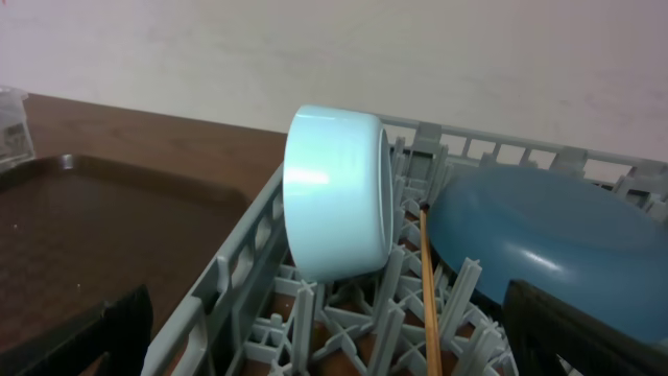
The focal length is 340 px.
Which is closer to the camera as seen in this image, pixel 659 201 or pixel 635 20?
pixel 659 201

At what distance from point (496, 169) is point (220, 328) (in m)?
0.28

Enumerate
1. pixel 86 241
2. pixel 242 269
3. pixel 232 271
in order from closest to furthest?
pixel 232 271
pixel 242 269
pixel 86 241

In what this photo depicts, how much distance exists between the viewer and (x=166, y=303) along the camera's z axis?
0.28m

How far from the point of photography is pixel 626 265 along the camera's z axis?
224 millimetres

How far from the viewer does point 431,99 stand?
1.841 ft

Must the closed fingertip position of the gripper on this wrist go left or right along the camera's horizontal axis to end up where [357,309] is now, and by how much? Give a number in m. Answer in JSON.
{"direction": "right", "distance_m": 0.023}

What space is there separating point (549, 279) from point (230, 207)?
327 millimetres

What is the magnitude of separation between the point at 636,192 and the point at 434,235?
0.34 metres

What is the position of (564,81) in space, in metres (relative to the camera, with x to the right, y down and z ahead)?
(0.360, -0.161, 0.518)

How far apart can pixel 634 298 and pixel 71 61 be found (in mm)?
854

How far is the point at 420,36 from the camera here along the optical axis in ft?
1.70

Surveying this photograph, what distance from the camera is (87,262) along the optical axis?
0.31 meters

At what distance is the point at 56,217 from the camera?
0.36m

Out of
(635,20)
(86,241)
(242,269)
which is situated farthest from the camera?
(635,20)

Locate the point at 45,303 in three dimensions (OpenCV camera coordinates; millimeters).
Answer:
(-229, 94, 270)

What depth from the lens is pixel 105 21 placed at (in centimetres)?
58.4

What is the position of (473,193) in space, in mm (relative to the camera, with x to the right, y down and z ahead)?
(123, 7, 291)

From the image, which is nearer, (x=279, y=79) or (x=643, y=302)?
(x=643, y=302)

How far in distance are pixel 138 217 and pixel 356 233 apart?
300 millimetres

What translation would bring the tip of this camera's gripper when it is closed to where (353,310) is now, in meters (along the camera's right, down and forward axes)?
(0.020, 0.073, 0.197)

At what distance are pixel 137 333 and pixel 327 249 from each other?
0.11 m

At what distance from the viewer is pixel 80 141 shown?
0.52 meters

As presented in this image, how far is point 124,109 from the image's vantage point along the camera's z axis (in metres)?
0.65

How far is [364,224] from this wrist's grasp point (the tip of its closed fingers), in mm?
85

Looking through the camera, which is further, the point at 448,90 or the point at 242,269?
the point at 448,90

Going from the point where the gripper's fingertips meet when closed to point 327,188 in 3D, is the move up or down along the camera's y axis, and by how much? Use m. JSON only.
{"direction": "up", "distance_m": 0.034}
